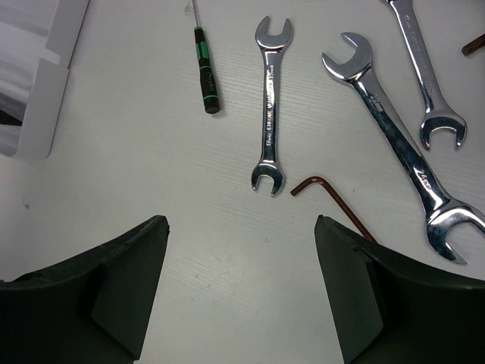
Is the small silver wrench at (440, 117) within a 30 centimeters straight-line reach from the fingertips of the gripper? yep
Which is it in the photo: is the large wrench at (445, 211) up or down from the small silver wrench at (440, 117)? down
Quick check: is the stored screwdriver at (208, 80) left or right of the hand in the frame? left
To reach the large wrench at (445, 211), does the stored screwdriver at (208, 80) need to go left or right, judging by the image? right
